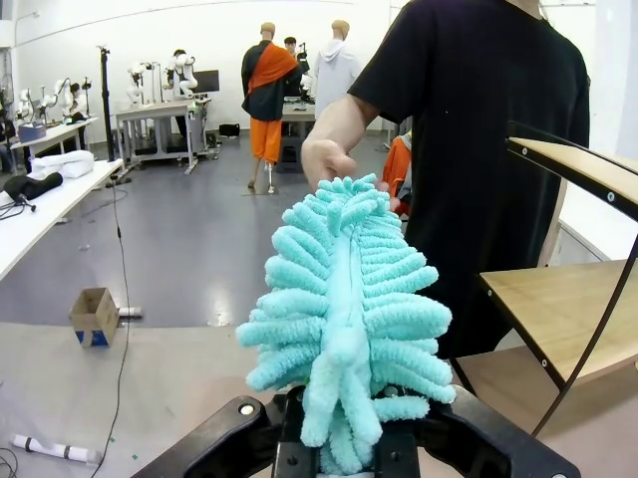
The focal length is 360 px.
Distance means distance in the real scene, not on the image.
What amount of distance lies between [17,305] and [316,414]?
2.68 metres

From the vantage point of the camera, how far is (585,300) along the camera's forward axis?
14.99 inches

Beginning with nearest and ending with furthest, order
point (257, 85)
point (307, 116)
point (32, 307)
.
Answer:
point (32, 307)
point (257, 85)
point (307, 116)

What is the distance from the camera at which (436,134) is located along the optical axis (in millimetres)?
597

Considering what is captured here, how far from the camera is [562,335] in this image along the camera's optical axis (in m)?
0.33

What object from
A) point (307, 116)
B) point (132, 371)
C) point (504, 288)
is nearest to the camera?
point (504, 288)

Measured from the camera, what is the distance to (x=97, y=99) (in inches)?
186.72

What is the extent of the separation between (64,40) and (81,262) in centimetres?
462.3

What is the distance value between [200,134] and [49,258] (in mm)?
2743

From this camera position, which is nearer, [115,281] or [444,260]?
[444,260]

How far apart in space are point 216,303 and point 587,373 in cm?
194.9

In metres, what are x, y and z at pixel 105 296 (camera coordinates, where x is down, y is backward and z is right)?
(0.268, -1.631, -1.120)

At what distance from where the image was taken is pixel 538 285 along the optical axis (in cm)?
41.3

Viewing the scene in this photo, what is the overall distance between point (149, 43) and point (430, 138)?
563.9 cm

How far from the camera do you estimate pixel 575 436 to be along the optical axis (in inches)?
14.22

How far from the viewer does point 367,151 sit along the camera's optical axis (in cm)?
460.2

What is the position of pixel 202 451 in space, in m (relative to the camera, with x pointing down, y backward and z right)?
(0.053, -0.079, -0.031)

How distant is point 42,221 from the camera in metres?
0.92

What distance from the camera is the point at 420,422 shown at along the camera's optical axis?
9.1 cm

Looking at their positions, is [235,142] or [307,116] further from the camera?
[235,142]

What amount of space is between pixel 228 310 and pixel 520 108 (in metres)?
1.77

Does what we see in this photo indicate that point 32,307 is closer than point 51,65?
Yes

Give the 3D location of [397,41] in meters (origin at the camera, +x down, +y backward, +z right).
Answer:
(-0.342, -0.532, 0.128)
